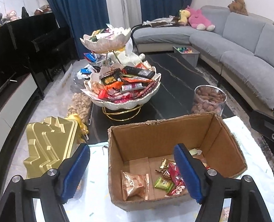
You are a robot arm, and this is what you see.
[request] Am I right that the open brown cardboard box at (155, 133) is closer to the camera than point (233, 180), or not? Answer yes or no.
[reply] No.
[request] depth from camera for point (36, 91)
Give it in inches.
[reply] Roughly 50.7 in.
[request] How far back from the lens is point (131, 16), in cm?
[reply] Roughly 200.0 cm.
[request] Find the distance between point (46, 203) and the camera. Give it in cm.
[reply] Roughly 4.8 cm.
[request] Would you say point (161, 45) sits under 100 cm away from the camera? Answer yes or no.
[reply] No.
